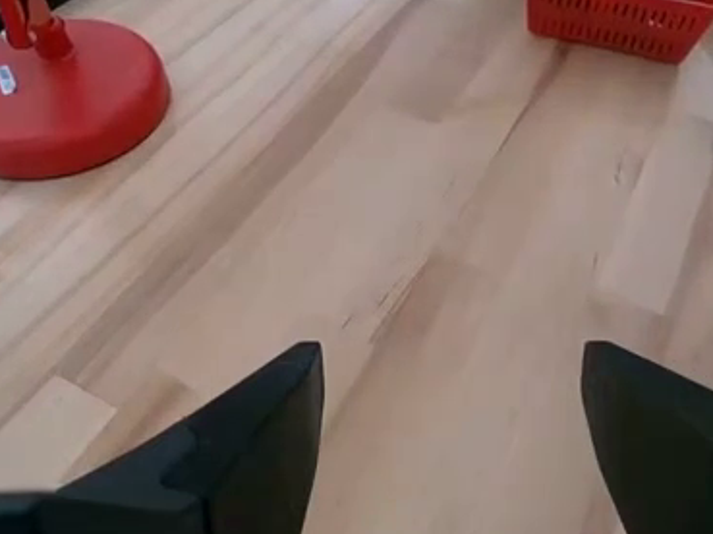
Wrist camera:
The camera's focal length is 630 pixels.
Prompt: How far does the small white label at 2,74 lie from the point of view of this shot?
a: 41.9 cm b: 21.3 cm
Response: a

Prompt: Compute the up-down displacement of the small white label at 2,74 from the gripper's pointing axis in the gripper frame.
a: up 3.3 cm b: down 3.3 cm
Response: a

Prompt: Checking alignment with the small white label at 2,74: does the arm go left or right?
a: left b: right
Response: a

